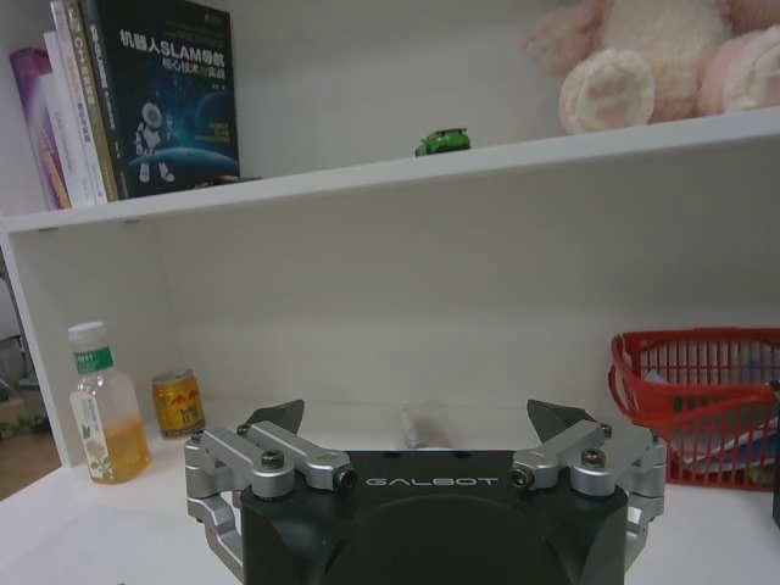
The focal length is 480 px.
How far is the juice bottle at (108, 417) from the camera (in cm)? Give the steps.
Real span ~ 20.5 cm
Edge pixels: (84, 323), (124, 480)
Span in pixels = sqrt((124 - 84)**2 + (480 - 323)**2) = 162 px
Depth = focal length * real span / span in pixels = 480 * 20.5 / 162 = 60.7 cm
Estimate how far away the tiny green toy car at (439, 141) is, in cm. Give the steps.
Real span ~ 4.7 cm
Edge pixels: (419, 145), (468, 137)
Span in pixels = sqrt((468 - 419)**2 + (145 - 137)**2) = 50 px
Depth = focal length * real span / span in pixels = 480 * 4.7 / 50 = 45.1 cm
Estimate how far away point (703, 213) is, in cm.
55.5
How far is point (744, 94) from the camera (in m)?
0.356
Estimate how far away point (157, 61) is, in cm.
60.5
